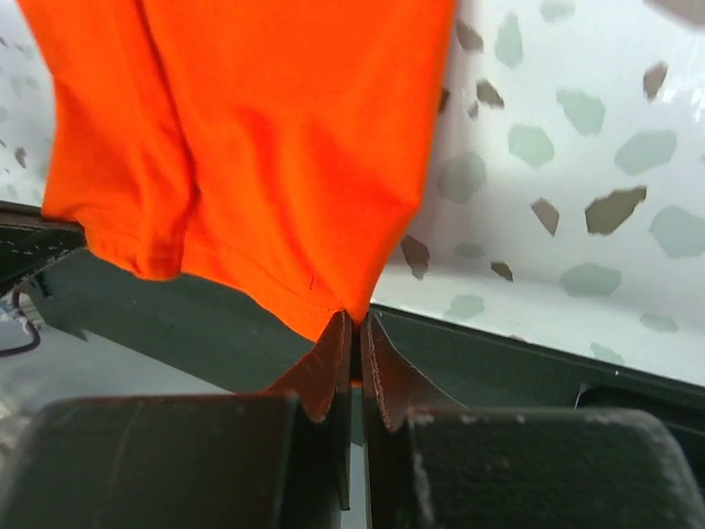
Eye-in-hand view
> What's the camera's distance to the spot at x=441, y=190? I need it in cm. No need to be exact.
16 centimetres
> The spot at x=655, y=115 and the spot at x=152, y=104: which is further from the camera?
the spot at x=152, y=104
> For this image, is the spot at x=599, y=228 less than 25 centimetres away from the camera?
yes
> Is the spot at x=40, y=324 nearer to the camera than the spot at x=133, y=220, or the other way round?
the spot at x=133, y=220
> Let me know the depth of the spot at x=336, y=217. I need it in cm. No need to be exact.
16 centimetres
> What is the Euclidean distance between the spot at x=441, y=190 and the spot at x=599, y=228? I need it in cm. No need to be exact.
6 centimetres
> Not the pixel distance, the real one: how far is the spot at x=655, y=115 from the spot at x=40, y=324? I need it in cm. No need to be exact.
52 centimetres
